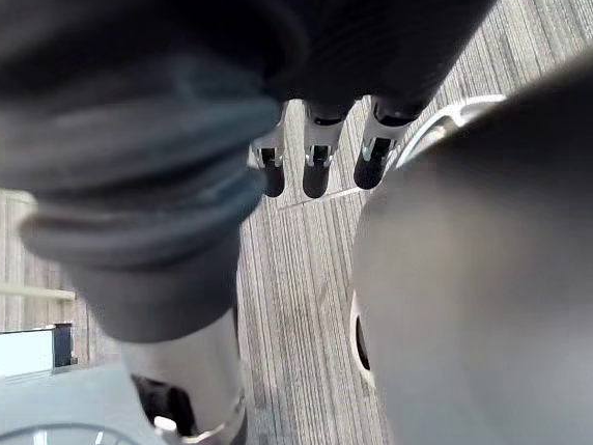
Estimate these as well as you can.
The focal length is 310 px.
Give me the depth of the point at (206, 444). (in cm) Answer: 7.1 cm
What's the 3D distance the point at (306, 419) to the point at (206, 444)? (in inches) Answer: 24.4 in
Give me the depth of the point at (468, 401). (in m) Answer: 0.070 m
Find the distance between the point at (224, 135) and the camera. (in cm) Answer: 5.2 cm
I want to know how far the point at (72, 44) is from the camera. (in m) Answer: 0.041 m
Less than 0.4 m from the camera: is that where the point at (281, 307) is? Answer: no
